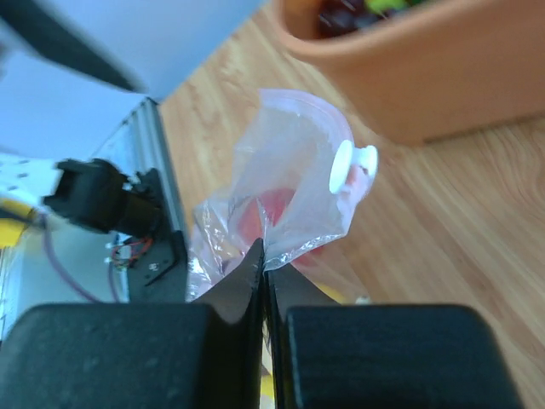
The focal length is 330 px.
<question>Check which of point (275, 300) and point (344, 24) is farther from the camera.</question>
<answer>point (344, 24)</answer>
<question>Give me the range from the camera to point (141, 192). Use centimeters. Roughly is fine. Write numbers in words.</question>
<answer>fifty-four centimetres</answer>
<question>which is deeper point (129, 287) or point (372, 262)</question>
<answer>point (129, 287)</answer>
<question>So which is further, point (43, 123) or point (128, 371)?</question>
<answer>point (43, 123)</answer>
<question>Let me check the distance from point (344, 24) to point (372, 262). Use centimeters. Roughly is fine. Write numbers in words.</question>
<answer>twenty-one centimetres</answer>
